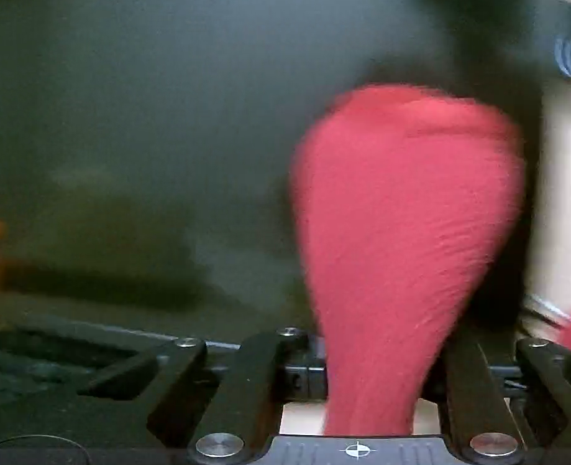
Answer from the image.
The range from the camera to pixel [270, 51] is 0.274 meters.
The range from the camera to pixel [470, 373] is 0.081 meters.
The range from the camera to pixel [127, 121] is 0.295 meters.
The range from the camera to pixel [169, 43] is 0.280 meters.
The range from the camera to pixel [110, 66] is 0.288 meters.
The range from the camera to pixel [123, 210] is 0.310 meters.
